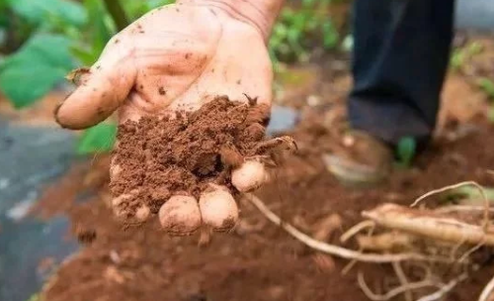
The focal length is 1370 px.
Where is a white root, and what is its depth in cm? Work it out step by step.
Pixel: (338, 249)
Opposite edges: (245, 197), (451, 262)
Size in the image = sqrt((451 - 245)^2 + (262 - 197)^2) = 216 px
Real size ≈ 15.8 cm
Depth = focal length * real size / size in the image = 1370 * 15.8 / 216 = 100.2 cm
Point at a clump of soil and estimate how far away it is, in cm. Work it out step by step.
Pixel: (186, 152)
Opposite edges: (111, 184), (269, 115)
Size in the image = sqrt((269 - 111)^2 + (184 - 115)^2) = 172 px
Real size ≈ 10.6 cm
Depth = focal length * real size / size in the image = 1370 * 10.6 / 172 = 84.4 cm
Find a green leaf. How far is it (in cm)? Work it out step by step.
Pixel: (97, 139)
Opposite edges: (77, 150), (116, 129)
Size in the image = sqrt((116 - 77)^2 + (150 - 129)^2) = 44 px
Real size ≈ 3.7 cm
Depth = focal length * real size / size in the image = 1370 * 3.7 / 44 = 115.2 cm
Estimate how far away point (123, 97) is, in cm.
85.7
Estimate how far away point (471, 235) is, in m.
0.918
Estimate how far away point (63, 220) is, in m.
1.161
